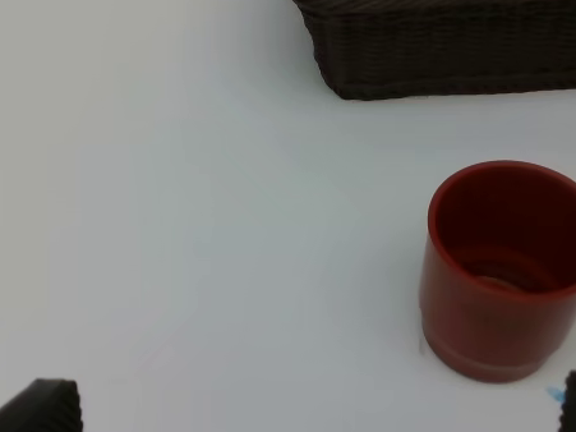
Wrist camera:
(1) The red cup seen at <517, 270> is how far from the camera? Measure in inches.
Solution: The camera is 17.4 in from the red cup seen at <517, 270>.
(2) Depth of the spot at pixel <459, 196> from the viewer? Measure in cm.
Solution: Looks like 39.8 cm.
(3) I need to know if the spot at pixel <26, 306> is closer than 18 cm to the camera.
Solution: no
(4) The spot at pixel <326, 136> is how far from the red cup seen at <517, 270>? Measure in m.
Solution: About 0.166 m, straight-line.
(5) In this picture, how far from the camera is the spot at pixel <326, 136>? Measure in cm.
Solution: Somewhere near 53.7 cm.
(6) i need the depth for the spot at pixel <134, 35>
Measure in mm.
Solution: About 606 mm.
